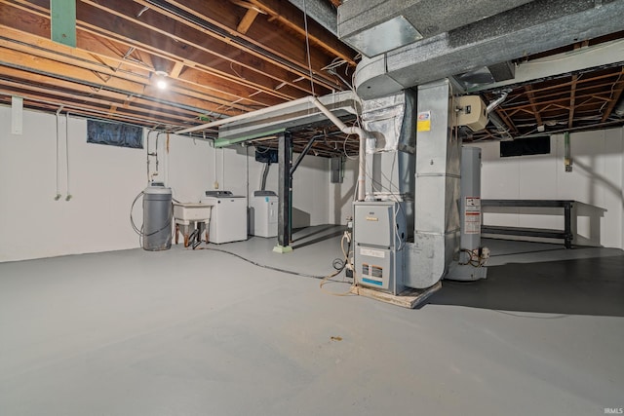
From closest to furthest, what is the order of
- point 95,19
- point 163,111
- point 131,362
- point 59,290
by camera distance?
point 131,362 < point 95,19 < point 59,290 < point 163,111

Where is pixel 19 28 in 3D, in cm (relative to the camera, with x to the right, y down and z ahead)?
(-240, -147, 231)

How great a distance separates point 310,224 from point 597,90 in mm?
6756

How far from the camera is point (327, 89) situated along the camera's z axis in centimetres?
383

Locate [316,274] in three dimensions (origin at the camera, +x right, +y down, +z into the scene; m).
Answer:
(0.06, 0.84, 3.55)

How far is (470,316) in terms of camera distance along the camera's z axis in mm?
2344

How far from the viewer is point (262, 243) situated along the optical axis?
229 inches

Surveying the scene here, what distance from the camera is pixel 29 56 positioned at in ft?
9.61

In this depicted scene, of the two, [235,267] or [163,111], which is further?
[163,111]

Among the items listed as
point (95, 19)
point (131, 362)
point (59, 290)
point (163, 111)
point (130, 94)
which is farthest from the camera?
point (163, 111)

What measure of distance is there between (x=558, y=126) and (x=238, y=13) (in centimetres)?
630

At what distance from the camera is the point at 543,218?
595 centimetres

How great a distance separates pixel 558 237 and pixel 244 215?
6170mm

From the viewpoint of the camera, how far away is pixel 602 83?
343 centimetres

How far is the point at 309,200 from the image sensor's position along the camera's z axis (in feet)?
29.1

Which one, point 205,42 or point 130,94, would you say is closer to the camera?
point 205,42

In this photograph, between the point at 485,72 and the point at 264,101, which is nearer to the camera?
the point at 485,72

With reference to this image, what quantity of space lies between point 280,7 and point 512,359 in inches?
115

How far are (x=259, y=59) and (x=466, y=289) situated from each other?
336 cm

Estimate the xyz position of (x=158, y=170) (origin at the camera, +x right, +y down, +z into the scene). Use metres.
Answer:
(-3.04, -0.75, 5.57)

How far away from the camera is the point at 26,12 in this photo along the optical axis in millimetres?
2322

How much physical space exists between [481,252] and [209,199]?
4831mm

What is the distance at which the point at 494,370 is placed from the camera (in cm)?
160
